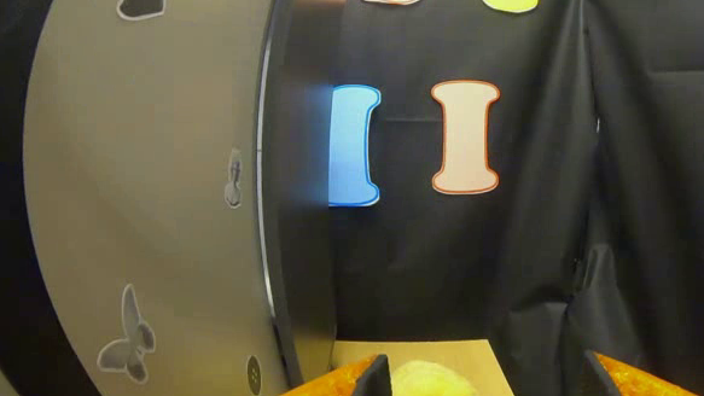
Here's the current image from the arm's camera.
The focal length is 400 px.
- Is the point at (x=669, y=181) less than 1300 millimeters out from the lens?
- yes
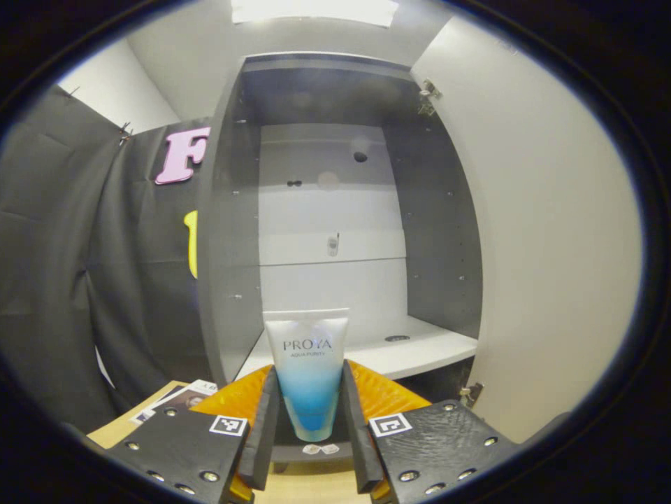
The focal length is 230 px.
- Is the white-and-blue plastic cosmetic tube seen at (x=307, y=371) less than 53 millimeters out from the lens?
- no
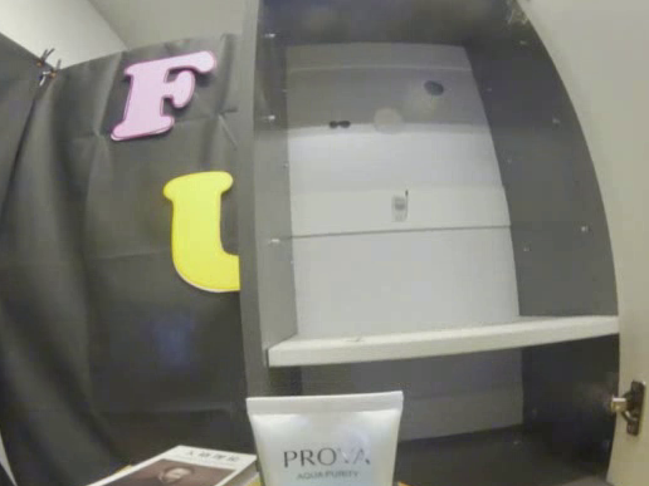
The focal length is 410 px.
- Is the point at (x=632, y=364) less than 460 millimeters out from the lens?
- yes
